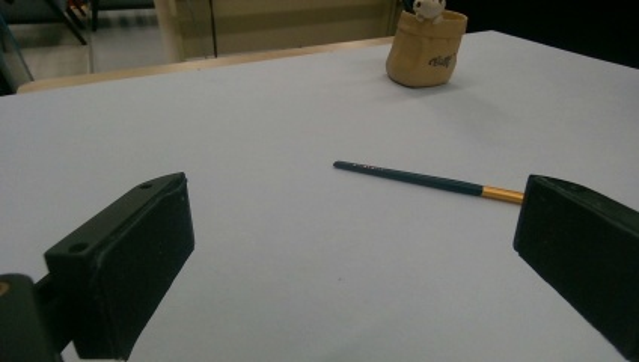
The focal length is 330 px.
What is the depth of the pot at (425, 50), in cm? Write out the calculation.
Physical size ≈ 7.7 cm
Edges: (395, 35), (457, 52)
Size in the image = √((457 - 395)² + (52 - 35)²) = 64 px
Distance from the camera = focal length × physical size / size in the image = 330 × 7.7 / 64 = 39.7 cm
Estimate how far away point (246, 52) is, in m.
1.630
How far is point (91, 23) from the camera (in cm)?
308.1
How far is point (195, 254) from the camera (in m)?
0.186
